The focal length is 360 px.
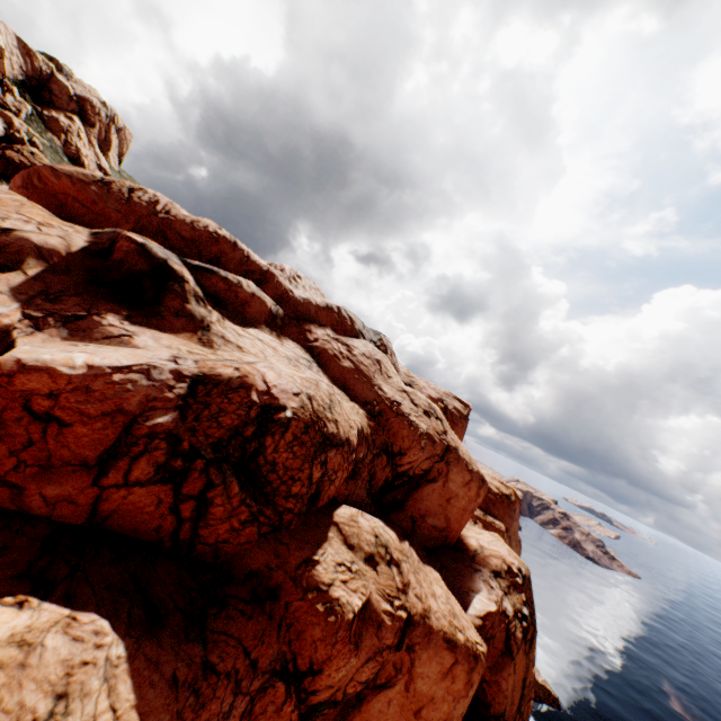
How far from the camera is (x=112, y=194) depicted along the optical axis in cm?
2828

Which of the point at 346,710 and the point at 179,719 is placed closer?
the point at 179,719

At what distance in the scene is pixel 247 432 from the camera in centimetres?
1762

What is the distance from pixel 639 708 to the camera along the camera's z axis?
49562 millimetres

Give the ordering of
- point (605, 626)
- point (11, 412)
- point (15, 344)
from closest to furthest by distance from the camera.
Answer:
point (11, 412), point (15, 344), point (605, 626)

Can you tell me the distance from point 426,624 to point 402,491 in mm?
12126

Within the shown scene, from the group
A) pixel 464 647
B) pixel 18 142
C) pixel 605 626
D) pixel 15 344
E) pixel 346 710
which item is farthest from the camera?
pixel 605 626

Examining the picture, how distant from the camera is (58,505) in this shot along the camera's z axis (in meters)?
14.1

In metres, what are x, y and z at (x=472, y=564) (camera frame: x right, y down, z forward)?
(10.19, 18.59, 32.78)

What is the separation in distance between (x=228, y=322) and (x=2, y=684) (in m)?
19.6

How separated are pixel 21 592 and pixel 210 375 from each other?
391 inches

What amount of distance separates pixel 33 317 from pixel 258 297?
13.8 meters

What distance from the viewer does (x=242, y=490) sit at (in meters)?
17.1

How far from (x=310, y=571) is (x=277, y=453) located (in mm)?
6047

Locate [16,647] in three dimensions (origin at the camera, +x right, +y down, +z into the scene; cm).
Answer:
(-905, 754, 948)

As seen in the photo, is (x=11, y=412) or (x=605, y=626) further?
(x=605, y=626)

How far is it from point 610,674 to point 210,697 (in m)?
69.7

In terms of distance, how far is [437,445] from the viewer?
3198 centimetres

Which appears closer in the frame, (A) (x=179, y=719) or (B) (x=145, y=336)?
(A) (x=179, y=719)

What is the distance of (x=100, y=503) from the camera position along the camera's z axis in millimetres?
14641

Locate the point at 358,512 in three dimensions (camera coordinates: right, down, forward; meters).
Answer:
(-0.11, 9.82, 23.36)

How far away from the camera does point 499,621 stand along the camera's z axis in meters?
28.7

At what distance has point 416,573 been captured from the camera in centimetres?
2286
